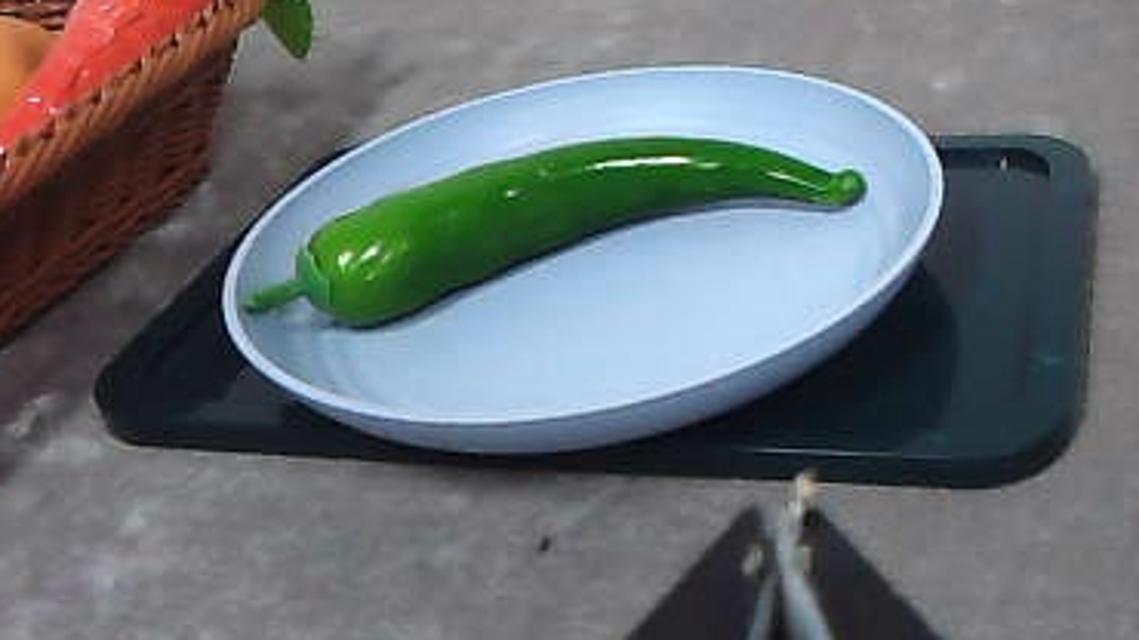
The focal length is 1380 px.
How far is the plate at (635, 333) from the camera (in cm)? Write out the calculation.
Physical span ≈ 18.7 cm
Edges: (232, 332), (939, 191)
Apparent span = √((939 − 232)² + (332 − 191)²) = 721 px
Distance from the camera = focal length × physical span / apparent span = 1380 × 18.7 / 721 = 35.8 cm
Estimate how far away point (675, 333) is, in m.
0.37
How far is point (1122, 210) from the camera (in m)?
0.41
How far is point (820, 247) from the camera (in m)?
0.40
